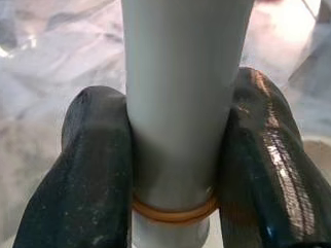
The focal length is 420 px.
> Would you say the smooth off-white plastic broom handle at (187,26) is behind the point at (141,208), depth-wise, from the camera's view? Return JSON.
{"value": false}
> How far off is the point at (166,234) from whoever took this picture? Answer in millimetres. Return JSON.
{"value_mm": 101}
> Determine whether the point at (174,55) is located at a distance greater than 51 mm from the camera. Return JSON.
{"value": true}
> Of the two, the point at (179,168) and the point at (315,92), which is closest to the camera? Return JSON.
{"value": "point at (179,168)"}
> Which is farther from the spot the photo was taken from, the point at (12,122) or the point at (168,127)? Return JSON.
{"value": "point at (12,122)"}
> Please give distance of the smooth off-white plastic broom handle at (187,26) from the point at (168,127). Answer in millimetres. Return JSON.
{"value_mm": 21}
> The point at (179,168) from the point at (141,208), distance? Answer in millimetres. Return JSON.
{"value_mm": 17}
